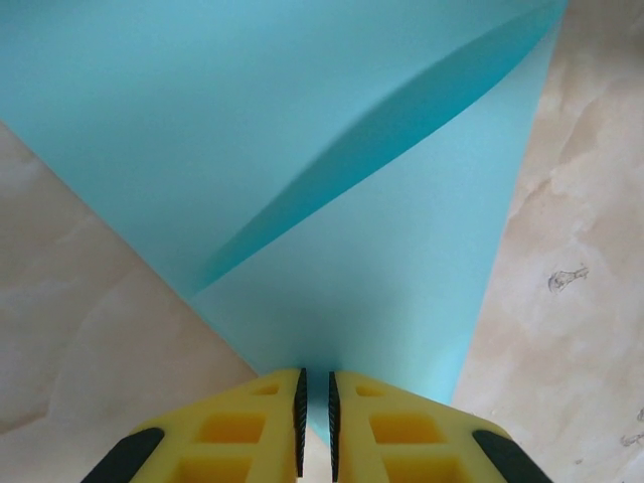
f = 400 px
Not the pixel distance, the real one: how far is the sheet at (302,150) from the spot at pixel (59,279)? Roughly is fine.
Looks like 57 mm.
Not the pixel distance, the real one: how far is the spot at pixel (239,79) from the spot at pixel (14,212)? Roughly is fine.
Looks like 51 mm.
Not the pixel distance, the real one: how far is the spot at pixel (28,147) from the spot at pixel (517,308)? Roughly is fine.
Looks like 125 mm.
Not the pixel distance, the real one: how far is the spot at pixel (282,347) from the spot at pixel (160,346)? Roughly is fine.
Looks like 28 mm.
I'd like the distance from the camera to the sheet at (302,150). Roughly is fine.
Roughly 87 mm from the viewpoint.
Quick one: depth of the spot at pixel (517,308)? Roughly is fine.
113 mm or so.
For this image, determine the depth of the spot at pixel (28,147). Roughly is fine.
Somewhere near 74 mm.
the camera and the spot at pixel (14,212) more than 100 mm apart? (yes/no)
No
